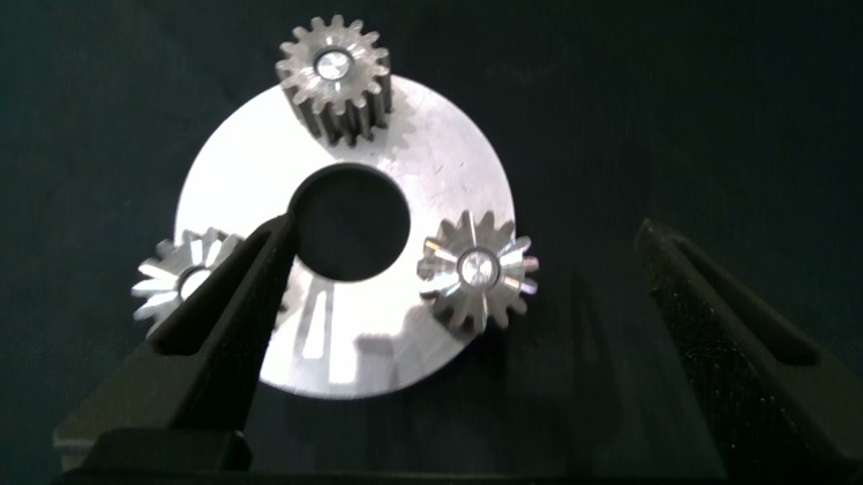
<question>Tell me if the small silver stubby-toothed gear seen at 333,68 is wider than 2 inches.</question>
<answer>Nope</answer>
